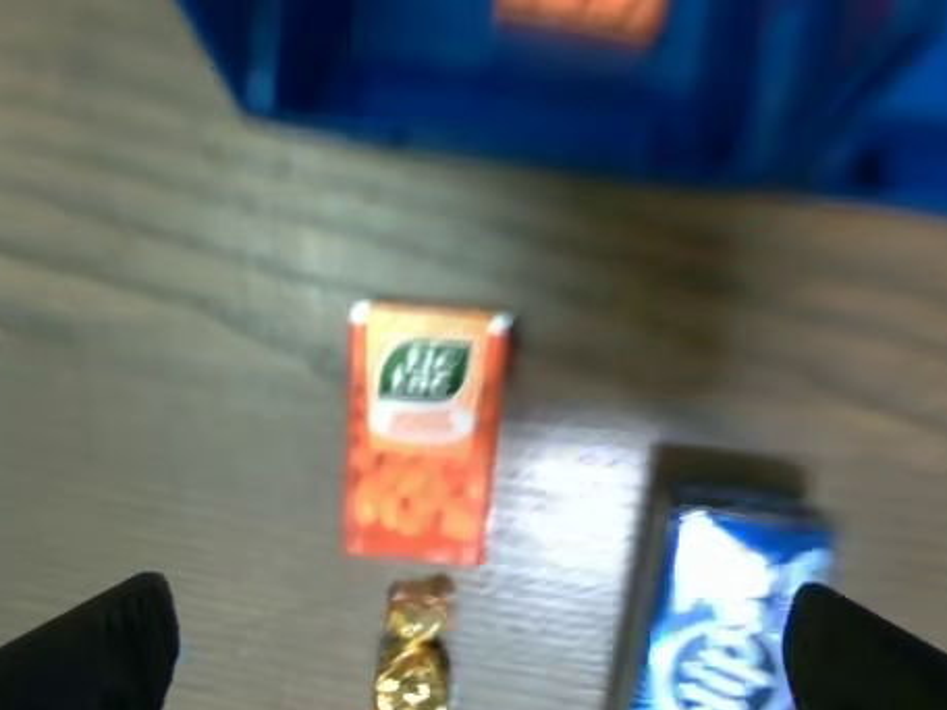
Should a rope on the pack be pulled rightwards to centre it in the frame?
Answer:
No.
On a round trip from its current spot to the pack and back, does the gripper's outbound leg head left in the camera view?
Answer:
No.
